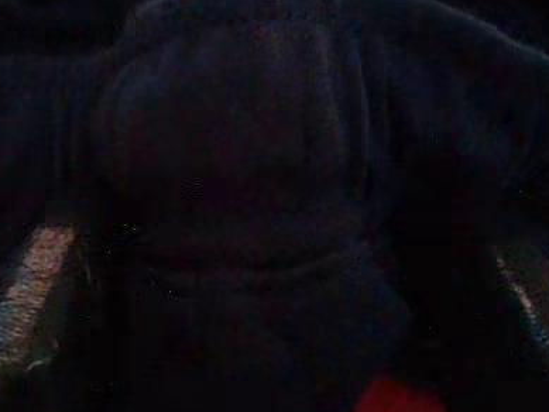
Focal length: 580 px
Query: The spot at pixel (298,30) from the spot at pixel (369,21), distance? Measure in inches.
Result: 0.4
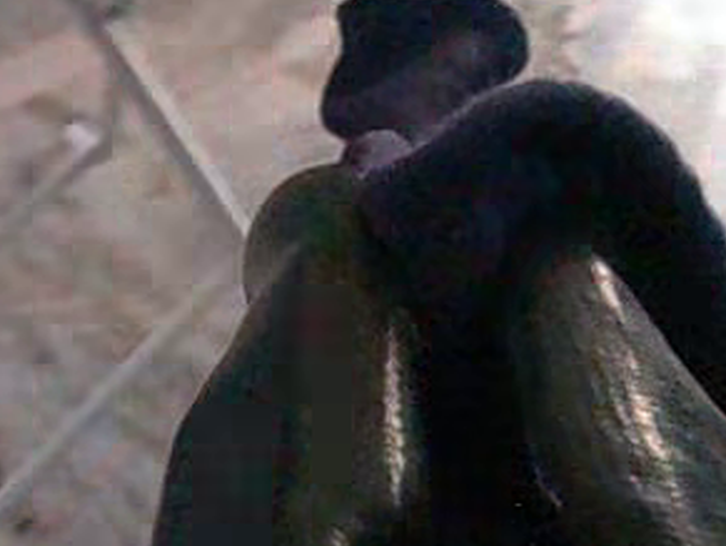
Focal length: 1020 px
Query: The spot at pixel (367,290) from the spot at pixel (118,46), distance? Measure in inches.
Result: 30.1
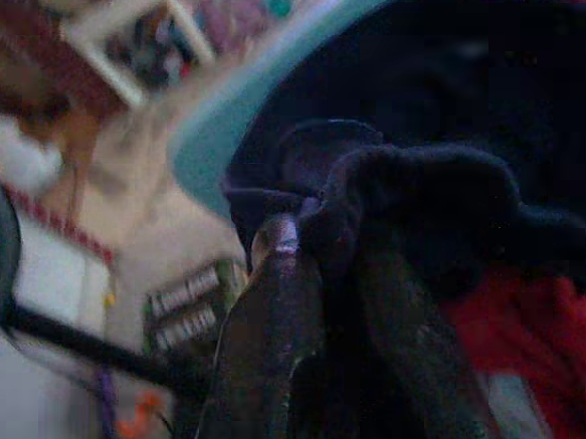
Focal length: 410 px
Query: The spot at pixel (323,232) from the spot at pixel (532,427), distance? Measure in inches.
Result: 5.4
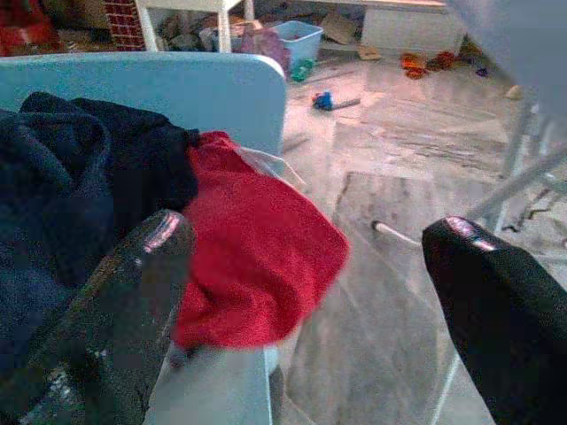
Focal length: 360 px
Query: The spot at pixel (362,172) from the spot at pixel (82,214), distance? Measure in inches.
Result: 45.1
